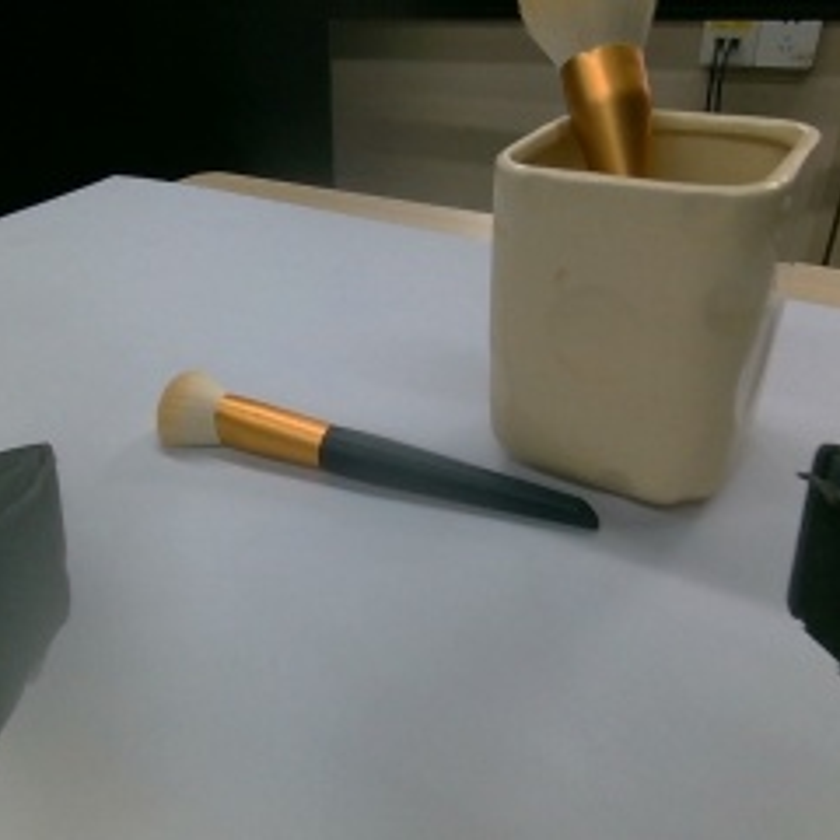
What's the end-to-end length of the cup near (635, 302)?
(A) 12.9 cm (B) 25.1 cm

A

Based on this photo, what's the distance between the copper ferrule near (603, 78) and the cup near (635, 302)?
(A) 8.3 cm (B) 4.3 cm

A

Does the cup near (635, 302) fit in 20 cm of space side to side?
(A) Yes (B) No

A

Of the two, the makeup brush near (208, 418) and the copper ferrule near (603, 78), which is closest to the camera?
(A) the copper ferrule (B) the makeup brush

A

